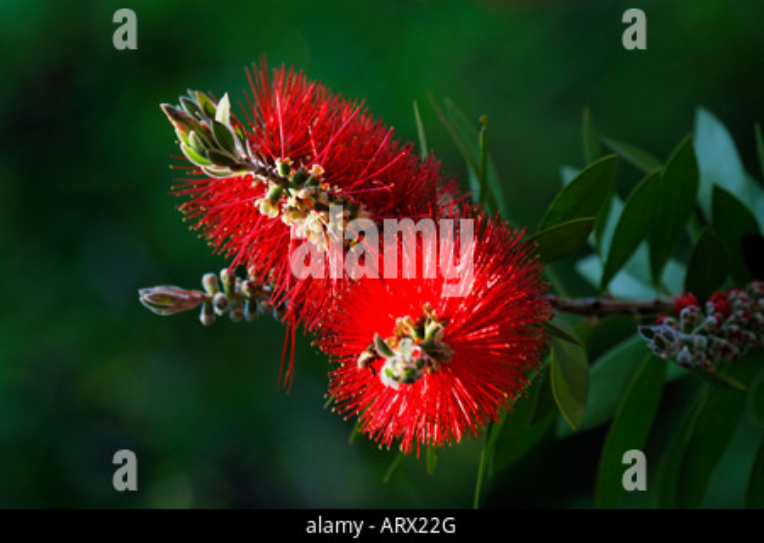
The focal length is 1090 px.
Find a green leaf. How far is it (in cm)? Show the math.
Location: (629, 428)
Edge pixels: (598, 506), (657, 358)
Apparent span = √((657 − 598)² + (506 − 358)²) = 159 px
Real span ≈ 4.8 cm
Distance = focal length × real span ÷ apparent span = 1090 × 4.8 ÷ 159 = 32.9 cm
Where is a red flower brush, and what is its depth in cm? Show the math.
Location: (292, 179)
Edge pixels: (187, 158), (452, 192)
Apparent span = √((452 − 187)² + (192 − 158)²) = 267 px
Real span ≈ 6.6 cm
Distance = focal length × real span ÷ apparent span = 1090 × 6.6 ÷ 267 = 26.9 cm
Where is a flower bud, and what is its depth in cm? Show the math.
Location: (168, 299)
Edge pixels: (138, 299), (202, 299)
Apparent span = 202 − 138 = 64 px
Real span ≈ 1.7 cm
Distance = focal length × real span ÷ apparent span = 1090 × 1.7 ÷ 64 = 29.0 cm
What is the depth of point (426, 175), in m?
0.273
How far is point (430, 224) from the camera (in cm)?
25.6
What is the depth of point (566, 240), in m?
0.289
